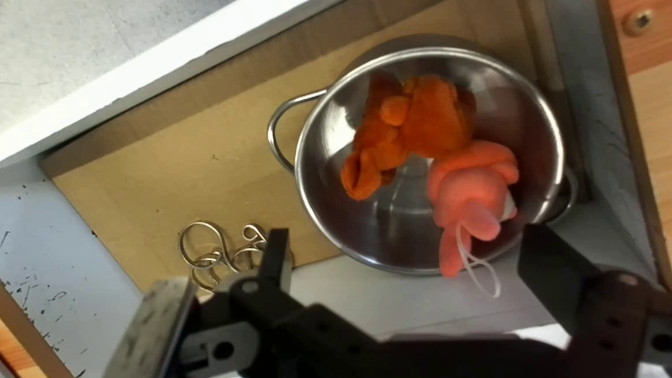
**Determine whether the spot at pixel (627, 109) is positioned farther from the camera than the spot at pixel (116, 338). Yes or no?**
no

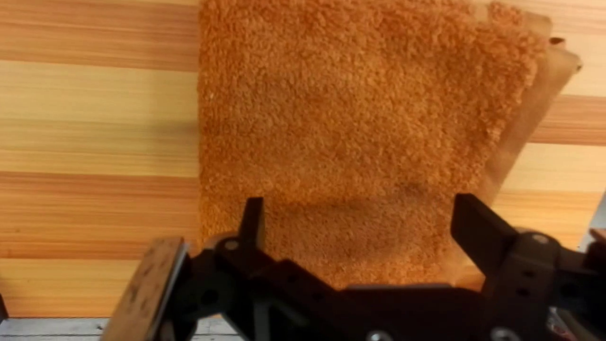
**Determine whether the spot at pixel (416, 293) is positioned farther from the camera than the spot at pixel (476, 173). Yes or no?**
no

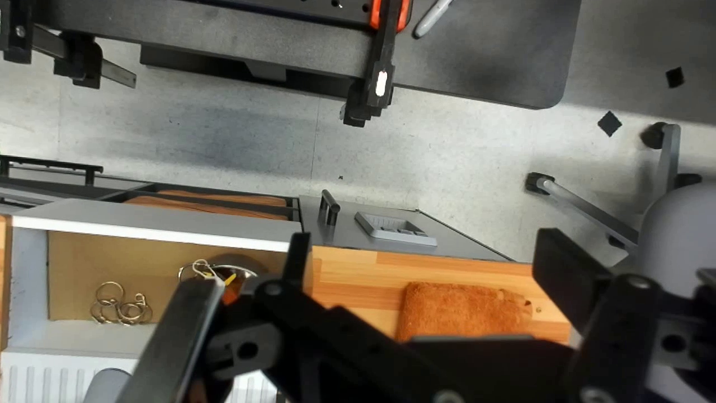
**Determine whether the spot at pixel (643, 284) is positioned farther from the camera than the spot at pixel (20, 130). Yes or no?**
no

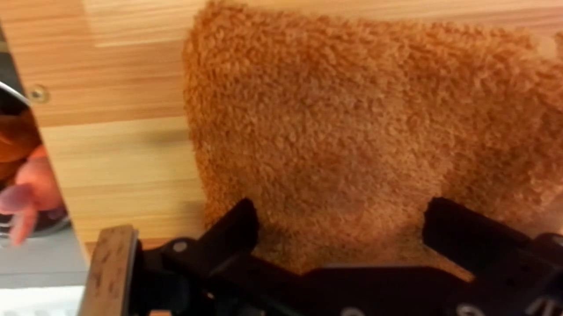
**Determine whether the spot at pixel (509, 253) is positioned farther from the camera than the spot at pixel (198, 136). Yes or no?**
no

